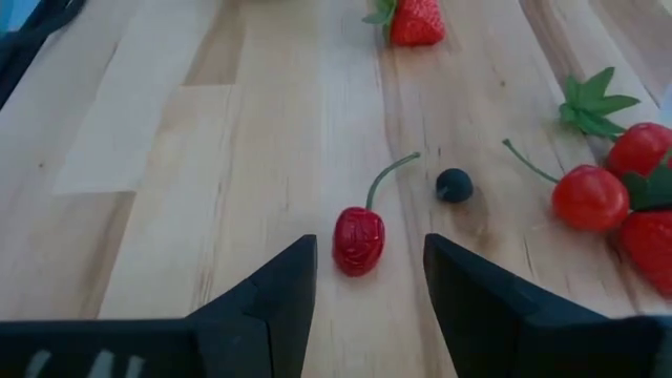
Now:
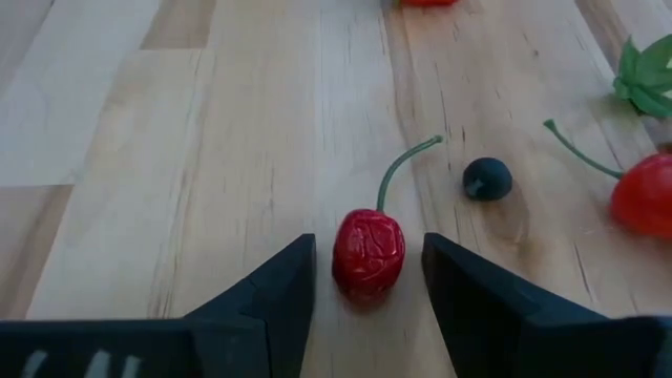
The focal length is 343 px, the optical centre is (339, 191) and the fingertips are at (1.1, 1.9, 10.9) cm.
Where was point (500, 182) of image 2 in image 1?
[462, 188]
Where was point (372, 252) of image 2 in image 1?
[360, 237]
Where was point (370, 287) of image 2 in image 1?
[359, 262]
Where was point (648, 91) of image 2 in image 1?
[590, 115]
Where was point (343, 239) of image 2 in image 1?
[339, 229]
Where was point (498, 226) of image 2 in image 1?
[463, 222]
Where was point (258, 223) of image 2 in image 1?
[277, 220]
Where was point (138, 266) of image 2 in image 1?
[185, 254]
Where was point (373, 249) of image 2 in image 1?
[361, 235]
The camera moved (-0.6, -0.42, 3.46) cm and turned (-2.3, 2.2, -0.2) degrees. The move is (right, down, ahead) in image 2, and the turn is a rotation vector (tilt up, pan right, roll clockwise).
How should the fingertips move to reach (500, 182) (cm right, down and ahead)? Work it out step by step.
In image 1: (462, 188)
Lens distortion: small
Corrected for the turn = (462, 188) rotated by (2.3, -2.2, 0.2) degrees = (447, 175)
Shift in x = 447 − 500 = -53 px
Pixels from centre = 447 − 339 = 108 px
Depth = (focal length × move right − pixels from centre × move ahead) ÷ shift = (343 × (-0.6) − 108 × 3.46) ÷ (-53) = (-205.8 − 373.68) ÷ (-53) = -579.48 ÷ (-53) = 10.9 cm
Right of the camera = (x − centre x) × depth ÷ focal length = (500 − 339) × 10.9 ÷ 343 = 5.1 cm
Down from the camera = (y − centre y) × depth ÷ focal length = (182 − 191) × 10.9 ÷ 343 = -0.3 cm
Offset = (right, down, depth) − fingertips = (5.1, -0.3, 10.9) − (1.1, 1.9, 10.9) = (4.0, -2.2, 0.0) cm
Between the fingers? no
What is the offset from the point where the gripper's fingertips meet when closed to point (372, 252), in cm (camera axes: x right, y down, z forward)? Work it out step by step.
In image 1: (360, 237)
Lens distortion: small
Corrected for the turn = (360, 237) rotated by (2.3, -2.2, 0.2) degrees = (347, 223)
Shift in y = 223 − 252 = -29 px
Pixels from centre = 223 − 191 = 32 px
Depth = (focal length × move down − pixels from centre × move ahead) ÷ shift = (343 × (-0.42) − 32 × 3.46) ÷ (-29) = (-144.06 − 110.72) ÷ (-29) = -254.78 ÷ (-29) = 8.8 cm
Right of the camera = (x − centre x) × depth ÷ focal length = (372 − 339) × 8.8 ÷ 343 = 0.8 cm
Down from the camera = (y − centre y) × depth ÷ focal length = (252 − 191) × 8.8 ÷ 343 = 1.6 cm
Offset = (right, down, depth) − fingertips = (0.8, 1.6, 8.8) − (1.1, 1.9, 10.9) = (-0.3, -0.3, -2.1) cm
Between the fingers? maybe
